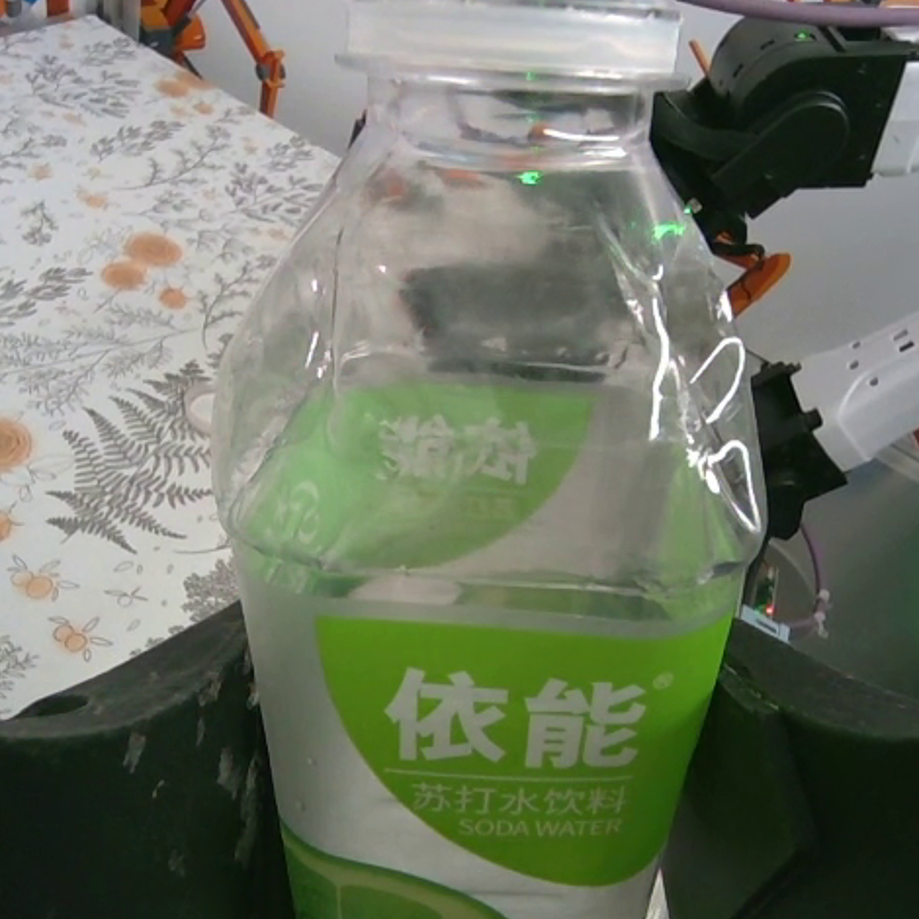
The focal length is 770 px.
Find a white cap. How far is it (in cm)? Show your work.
Pixel: (622, 38)
Endpoints: (349, 38), (679, 38)
Apparent size = 679 - 349 = 330 px
Real size ~ 3.2 cm
Depth = focal length * real size / apparent size = 770 * 3.2 / 330 = 7.5 cm
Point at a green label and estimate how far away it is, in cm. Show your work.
Pixel: (540, 747)
Endpoints: (358, 750), (690, 752)
Apparent size = sqrt((690 - 358)**2 + (752 - 750)**2) = 332 px
Real size ~ 3.6 cm
Depth = focal length * real size / apparent size = 770 * 3.6 / 332 = 8.3 cm
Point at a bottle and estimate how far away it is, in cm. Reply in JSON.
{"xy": [487, 462], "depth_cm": 6.8}
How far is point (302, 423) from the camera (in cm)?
7.2
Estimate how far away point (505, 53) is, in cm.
7.1
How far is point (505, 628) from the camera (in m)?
0.069
